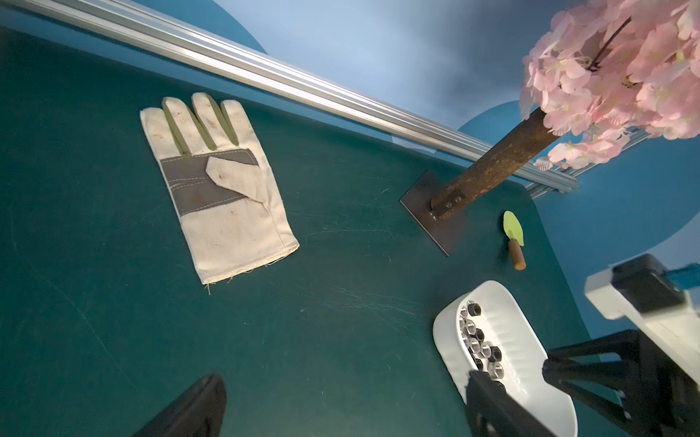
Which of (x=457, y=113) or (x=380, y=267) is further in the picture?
(x=457, y=113)

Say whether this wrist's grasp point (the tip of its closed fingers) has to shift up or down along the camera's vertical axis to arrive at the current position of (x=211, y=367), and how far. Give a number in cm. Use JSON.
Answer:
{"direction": "down", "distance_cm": 7.9}

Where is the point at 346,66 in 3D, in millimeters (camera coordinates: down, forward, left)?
(-247, 386, -1)

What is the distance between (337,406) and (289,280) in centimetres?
15.2

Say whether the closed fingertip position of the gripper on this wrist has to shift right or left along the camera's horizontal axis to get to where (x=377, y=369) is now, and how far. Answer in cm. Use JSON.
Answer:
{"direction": "right", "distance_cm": 4.2}

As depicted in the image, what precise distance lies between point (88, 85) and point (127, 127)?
0.224 ft

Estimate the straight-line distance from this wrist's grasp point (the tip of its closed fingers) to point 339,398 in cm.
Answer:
24.2

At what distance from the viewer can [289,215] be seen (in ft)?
1.161

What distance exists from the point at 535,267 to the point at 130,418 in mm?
742

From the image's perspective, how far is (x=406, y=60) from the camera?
386mm

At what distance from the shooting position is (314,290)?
1.082 feet

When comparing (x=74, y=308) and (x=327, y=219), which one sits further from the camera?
(x=327, y=219)

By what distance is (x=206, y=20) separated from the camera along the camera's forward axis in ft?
1.048

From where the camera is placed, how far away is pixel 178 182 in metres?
0.302

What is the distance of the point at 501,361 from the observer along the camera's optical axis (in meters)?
0.429

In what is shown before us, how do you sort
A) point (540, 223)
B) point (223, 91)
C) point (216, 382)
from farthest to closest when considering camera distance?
1. point (540, 223)
2. point (223, 91)
3. point (216, 382)

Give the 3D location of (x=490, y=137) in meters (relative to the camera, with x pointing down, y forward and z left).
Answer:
(-0.197, 0.537, -0.317)

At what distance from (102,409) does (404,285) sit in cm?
36.4

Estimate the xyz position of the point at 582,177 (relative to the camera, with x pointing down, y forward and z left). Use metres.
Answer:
(-0.140, 0.652, -0.630)

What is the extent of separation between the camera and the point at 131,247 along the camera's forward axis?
262 mm

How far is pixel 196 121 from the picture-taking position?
0.338 meters

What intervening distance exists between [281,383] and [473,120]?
54.3 cm

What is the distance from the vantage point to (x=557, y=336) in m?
0.525

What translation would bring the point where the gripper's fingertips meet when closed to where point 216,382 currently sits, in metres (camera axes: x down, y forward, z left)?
(0.000, -0.006, 0.047)

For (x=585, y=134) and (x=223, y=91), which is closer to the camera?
(x=585, y=134)

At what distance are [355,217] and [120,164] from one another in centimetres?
30.8

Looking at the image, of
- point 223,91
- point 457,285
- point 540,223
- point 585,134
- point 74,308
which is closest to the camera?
point 74,308
